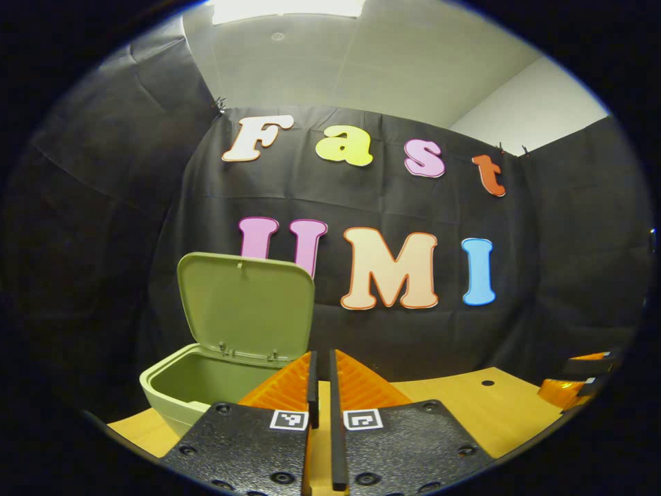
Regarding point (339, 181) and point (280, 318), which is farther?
point (339, 181)

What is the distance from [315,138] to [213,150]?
0.436 meters

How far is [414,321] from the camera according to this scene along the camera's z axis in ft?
2.170

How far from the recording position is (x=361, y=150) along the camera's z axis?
782 mm

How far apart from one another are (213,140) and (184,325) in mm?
862

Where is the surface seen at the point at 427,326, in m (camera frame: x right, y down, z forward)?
(0.334, 0.301, 0.657)

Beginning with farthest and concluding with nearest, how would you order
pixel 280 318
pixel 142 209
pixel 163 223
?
pixel 163 223
pixel 142 209
pixel 280 318

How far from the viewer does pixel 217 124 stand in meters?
0.767

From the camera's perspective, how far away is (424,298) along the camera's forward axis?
67.6 cm

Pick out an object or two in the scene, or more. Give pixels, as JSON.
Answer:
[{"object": "open bin", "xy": [175, 393]}]

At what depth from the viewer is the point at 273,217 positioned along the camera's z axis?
70.9 centimetres

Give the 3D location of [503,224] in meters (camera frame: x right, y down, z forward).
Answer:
(0.751, -0.120, 0.734)

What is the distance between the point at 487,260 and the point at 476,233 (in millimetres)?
125

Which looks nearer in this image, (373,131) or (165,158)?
(165,158)

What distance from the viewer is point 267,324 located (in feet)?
0.892

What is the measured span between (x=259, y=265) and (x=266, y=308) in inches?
2.60

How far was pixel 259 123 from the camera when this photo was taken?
30.59 inches

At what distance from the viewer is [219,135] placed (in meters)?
0.761
